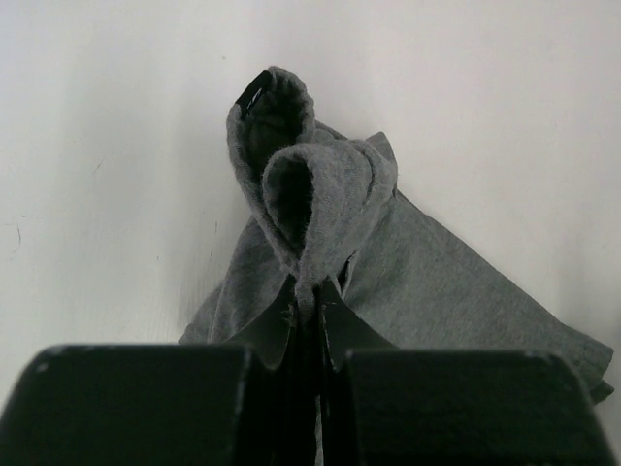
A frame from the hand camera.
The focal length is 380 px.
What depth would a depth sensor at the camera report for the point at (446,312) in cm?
32.7 cm

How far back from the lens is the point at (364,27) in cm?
34.8 cm

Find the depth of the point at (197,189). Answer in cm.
32.8 cm

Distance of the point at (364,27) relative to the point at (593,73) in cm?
22.1 cm

